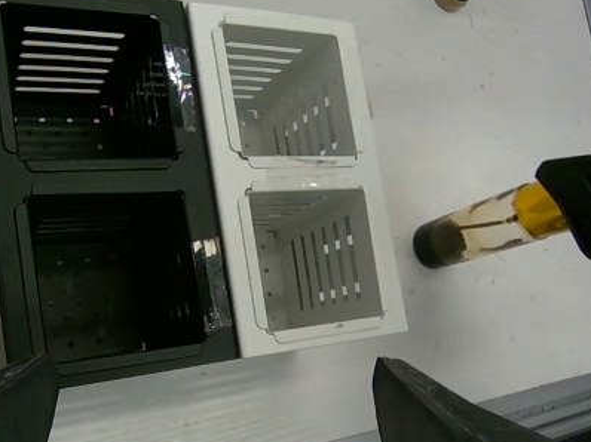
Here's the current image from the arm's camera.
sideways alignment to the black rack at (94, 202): 6 centimeters left
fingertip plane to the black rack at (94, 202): 14 centimeters
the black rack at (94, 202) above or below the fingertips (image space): above
